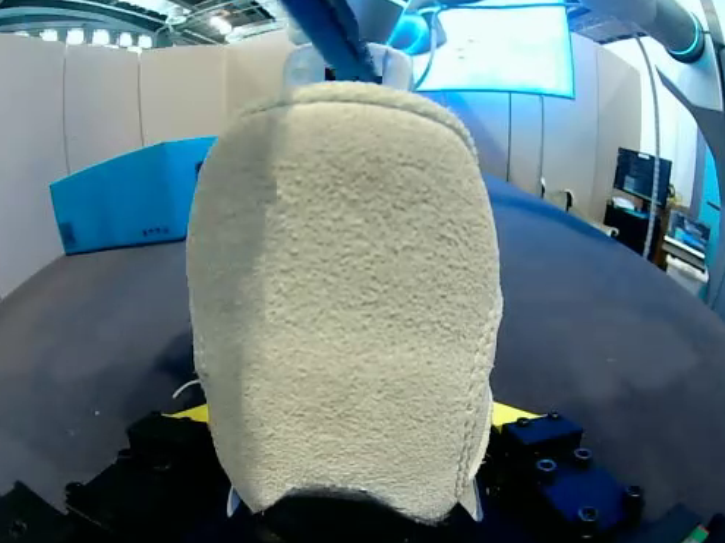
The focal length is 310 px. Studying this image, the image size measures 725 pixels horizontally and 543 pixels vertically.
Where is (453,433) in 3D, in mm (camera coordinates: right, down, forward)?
(17, 30, 50)

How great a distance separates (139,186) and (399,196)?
44.3 cm

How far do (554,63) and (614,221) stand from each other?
1.33m

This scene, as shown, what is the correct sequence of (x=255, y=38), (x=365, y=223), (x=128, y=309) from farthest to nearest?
(x=255, y=38)
(x=128, y=309)
(x=365, y=223)

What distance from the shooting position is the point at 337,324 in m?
0.05

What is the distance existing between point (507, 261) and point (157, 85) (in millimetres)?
2751

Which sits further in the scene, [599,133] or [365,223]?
[599,133]

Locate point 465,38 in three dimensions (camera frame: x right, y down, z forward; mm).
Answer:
(627, -1419, 1415)

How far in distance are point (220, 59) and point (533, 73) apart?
8.102ft

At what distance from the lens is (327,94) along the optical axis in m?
0.04

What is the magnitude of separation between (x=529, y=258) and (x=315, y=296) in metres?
0.31

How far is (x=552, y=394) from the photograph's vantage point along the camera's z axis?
132 millimetres

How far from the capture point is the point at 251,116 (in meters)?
0.05

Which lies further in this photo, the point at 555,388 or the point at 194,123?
the point at 194,123

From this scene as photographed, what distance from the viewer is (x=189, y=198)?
0.40 metres

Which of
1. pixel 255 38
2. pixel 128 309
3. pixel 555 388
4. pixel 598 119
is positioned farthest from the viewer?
pixel 255 38

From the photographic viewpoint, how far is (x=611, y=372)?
5.40 inches

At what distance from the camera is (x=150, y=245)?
377 mm

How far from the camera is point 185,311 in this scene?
21.6 centimetres

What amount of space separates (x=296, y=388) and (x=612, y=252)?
439mm

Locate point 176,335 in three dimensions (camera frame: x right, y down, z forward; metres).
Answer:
(-0.130, 0.044, 0.185)

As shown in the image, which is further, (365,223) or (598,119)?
(598,119)

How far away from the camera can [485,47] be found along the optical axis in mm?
1368
